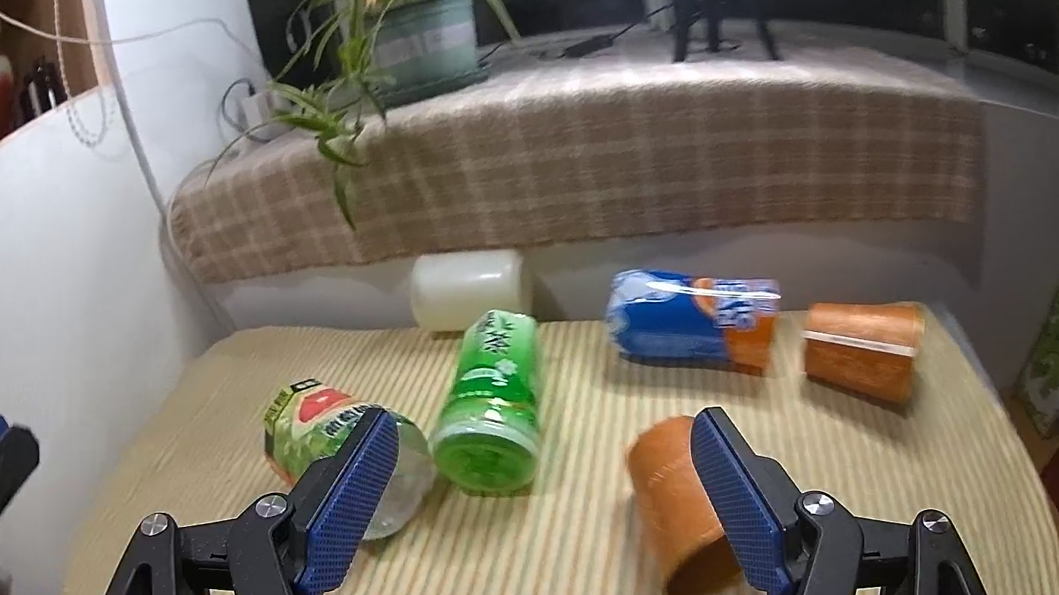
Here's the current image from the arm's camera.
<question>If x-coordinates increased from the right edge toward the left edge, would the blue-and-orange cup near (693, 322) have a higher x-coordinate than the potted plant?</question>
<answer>no</answer>
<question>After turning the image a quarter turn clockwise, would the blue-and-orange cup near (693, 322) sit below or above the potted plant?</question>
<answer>below</answer>
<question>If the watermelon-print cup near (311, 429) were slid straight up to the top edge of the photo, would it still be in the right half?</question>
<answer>no</answer>
